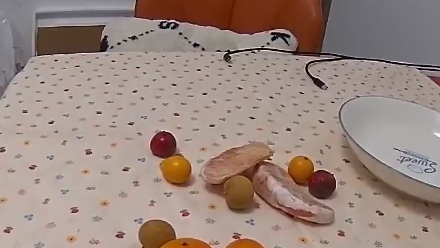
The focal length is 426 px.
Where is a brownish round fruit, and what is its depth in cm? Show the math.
Pixel: (157, 236)
Edge pixels: (141, 245), (169, 223)
Size in the image = √((169 − 141)² + (245 − 223)²) = 36 px
Physical size ≈ 2.6 cm
Distance = focal length × physical size / size in the image = 426 × 2.6 / 36 = 30.8 cm
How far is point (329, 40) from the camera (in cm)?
200.5
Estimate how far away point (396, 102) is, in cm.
51.8
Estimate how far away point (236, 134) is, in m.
0.47
